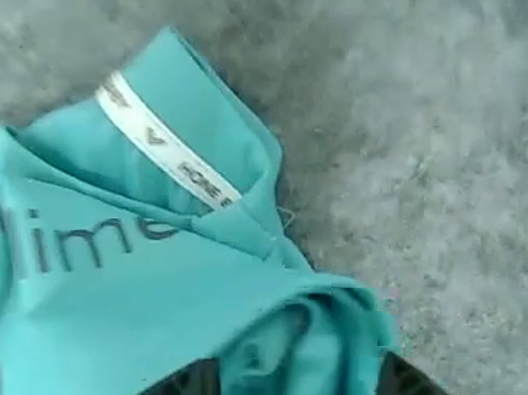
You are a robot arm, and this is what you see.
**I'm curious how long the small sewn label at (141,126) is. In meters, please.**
0.047 m

